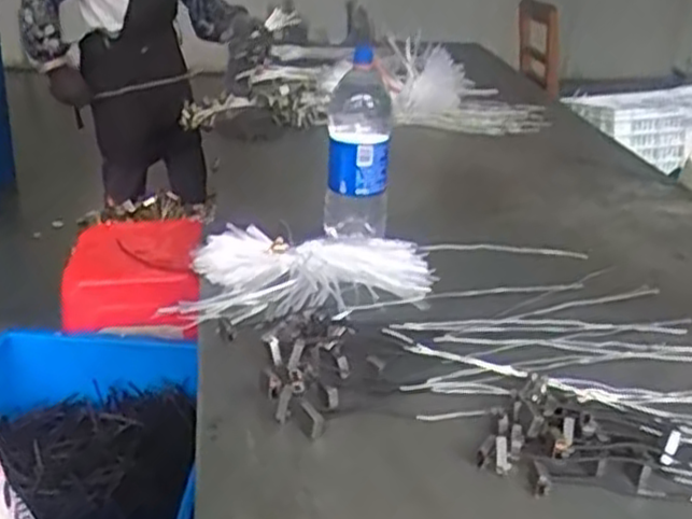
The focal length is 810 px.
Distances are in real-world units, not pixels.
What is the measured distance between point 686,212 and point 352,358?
0.893 metres

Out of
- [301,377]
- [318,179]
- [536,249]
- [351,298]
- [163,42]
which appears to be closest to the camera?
[301,377]

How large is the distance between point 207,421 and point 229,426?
0.091 ft

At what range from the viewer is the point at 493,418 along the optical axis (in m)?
0.923

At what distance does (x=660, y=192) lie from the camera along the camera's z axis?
1764 mm

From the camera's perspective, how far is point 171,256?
5.373 ft

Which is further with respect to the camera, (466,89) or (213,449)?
(466,89)

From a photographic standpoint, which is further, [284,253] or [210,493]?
[284,253]

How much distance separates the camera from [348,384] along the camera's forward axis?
1004 mm

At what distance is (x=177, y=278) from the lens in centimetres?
159.2

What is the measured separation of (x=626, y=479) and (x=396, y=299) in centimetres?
47.5

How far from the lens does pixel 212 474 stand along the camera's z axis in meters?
0.855

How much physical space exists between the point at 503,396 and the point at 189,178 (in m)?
1.905

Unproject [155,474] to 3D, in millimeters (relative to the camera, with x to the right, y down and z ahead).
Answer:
(-304, 342, 1289)

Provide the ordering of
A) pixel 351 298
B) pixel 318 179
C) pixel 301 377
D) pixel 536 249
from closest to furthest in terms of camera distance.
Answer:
pixel 301 377
pixel 351 298
pixel 536 249
pixel 318 179

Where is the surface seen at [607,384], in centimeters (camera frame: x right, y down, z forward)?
(32.6, 15.6, 102.2)

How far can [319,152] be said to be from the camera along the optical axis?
2.032 metres

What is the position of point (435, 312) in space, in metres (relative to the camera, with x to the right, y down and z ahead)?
(0.133, 0.080, 1.220)

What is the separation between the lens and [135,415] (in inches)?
54.69

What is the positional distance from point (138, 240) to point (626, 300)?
3.189ft

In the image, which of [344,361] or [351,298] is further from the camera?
[351,298]

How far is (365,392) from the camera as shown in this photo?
0.996 metres

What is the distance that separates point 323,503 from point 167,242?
968 millimetres
